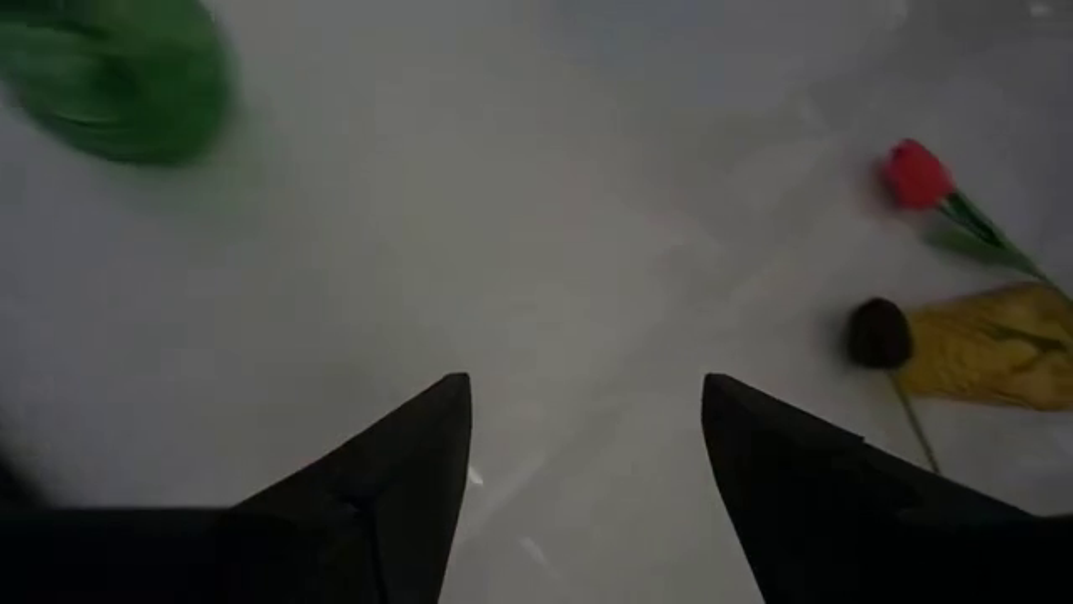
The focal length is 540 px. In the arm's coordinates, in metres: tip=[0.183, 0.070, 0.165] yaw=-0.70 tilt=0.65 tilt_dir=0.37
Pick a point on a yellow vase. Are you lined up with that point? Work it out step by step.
Yellow vase: pixel (993, 338)
Where the gripper would land if it went straight down: (445, 415)
Gap right in the image: about 0.284 m
Gap up in the image: about 0.040 m
Image right, in the arm's axes = (cos(yaw), sin(yaw)) = (cos(-0.70), sin(-0.70)) = (0.765, -0.644)
Image up, in the arm's axes = (-sin(yaw), cos(yaw)) = (0.644, 0.765)
Move = gap right * image right + gap up * image up = 0.284 * (0.765, -0.644) + 0.040 * (0.644, 0.765) = (0.243, -0.152) m
Target = tip + move = (0.183, 0.070) + (0.243, -0.152) = (0.426, -0.082) m
Distance to move = sqrt(0.243^2 + (-0.152)^2) = 0.287 m
Lined up (within 0.02 m)? 0.287 >= 0.02, so no
